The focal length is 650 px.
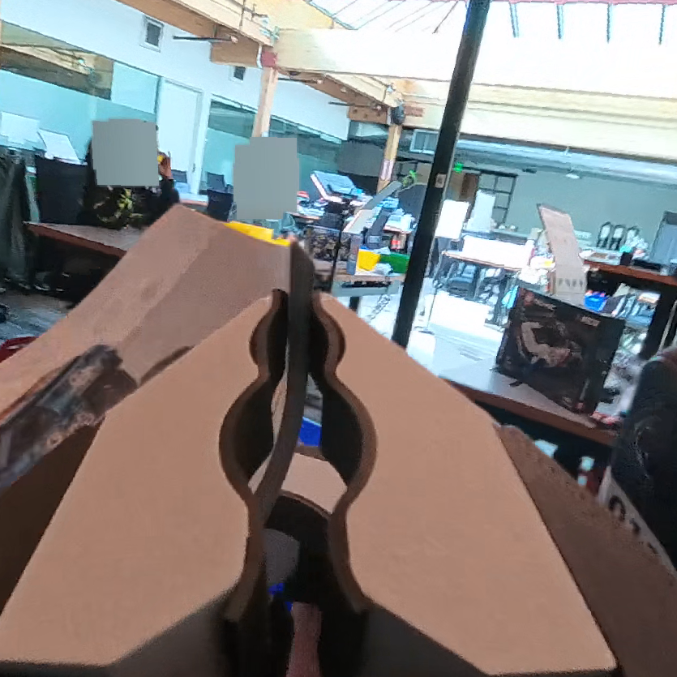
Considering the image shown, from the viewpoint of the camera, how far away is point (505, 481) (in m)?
0.09

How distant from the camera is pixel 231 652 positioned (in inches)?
2.72

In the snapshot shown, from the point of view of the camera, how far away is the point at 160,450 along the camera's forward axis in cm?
8.9

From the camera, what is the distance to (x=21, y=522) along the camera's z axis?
0.08m

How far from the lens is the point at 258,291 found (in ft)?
0.48

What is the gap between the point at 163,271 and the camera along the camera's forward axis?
16.0 centimetres

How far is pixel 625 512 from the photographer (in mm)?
187
